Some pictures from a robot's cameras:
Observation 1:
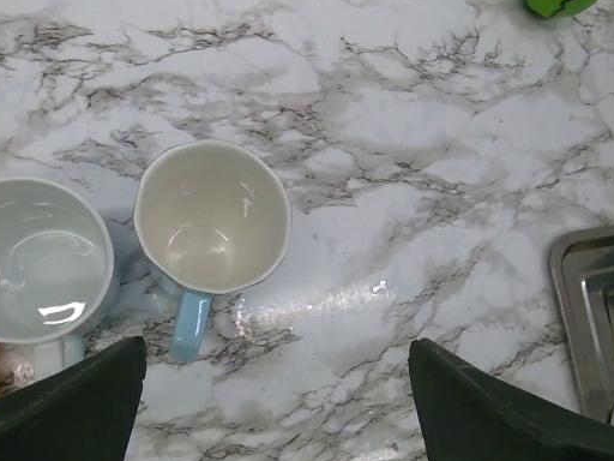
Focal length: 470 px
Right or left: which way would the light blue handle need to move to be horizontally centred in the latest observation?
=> right
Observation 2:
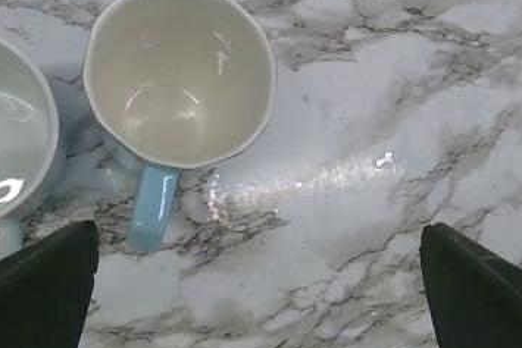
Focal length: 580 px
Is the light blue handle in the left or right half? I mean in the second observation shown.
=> left
